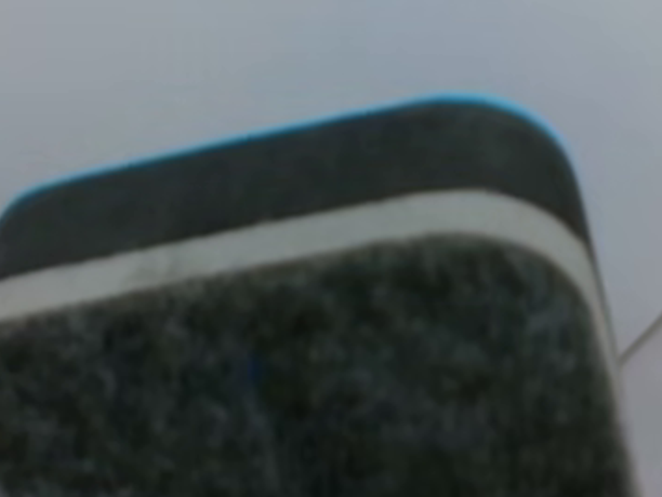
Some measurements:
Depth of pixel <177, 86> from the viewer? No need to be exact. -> Roughly 12 inches.
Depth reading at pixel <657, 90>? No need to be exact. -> Roughly 12 inches.
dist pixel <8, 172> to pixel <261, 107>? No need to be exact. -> Roughly 3 inches.
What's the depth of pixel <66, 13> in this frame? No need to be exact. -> Roughly 11 inches.
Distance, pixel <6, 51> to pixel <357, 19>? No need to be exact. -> Roughly 4 inches.
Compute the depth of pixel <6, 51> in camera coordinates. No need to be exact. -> Roughly 12 inches.
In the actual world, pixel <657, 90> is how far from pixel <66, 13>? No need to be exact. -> Roughly 6 inches.
